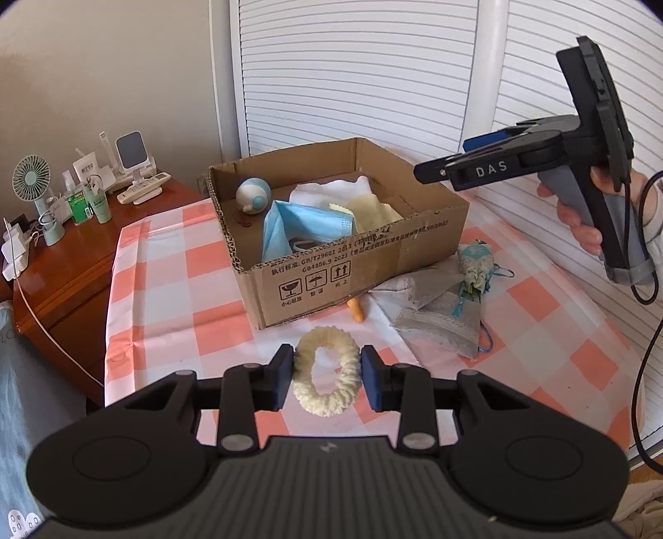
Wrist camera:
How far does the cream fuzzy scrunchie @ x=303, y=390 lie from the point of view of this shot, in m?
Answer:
0.137 m
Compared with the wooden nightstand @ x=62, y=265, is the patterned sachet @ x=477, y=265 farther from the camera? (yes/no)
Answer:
no
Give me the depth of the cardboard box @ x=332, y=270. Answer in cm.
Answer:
26.6 cm
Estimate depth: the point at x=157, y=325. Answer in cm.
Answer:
27.6 cm
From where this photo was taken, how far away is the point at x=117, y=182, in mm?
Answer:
611 mm
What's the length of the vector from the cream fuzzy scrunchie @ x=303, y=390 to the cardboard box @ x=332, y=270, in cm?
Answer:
14.3 cm
